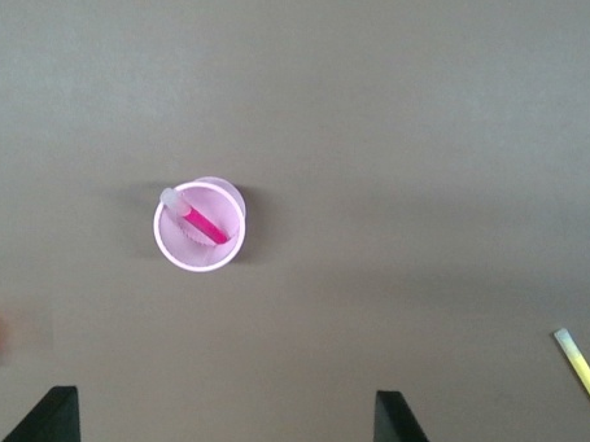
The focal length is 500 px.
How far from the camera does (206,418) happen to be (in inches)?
24.77

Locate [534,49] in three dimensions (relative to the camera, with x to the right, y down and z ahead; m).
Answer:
(0.264, -0.189, 0.577)

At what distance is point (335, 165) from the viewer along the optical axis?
586mm

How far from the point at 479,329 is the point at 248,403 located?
0.30 m

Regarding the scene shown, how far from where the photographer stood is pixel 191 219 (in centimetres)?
51.1

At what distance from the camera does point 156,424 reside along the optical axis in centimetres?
62.7

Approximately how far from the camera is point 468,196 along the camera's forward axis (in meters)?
0.60

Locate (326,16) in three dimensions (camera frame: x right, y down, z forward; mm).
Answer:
(33, -225, 558)

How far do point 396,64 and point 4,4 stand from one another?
1.444 ft

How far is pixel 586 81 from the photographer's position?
0.59 meters

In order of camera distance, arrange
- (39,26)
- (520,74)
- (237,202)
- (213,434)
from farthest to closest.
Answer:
1. (213,434)
2. (520,74)
3. (39,26)
4. (237,202)

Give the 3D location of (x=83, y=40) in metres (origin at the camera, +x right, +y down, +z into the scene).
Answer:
(-0.236, -0.202, 0.547)

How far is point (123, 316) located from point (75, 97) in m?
0.27

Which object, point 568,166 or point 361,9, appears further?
point 568,166

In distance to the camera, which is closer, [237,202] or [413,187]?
[237,202]

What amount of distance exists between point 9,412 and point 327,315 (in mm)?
427

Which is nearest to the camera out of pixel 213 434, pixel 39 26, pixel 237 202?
pixel 237 202

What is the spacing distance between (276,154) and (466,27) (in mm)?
250

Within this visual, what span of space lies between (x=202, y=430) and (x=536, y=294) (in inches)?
17.60

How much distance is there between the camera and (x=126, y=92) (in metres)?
0.56

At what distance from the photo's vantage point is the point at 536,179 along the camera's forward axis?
60.1cm

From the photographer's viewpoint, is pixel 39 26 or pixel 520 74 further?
pixel 520 74

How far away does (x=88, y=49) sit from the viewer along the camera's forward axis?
21.63 inches
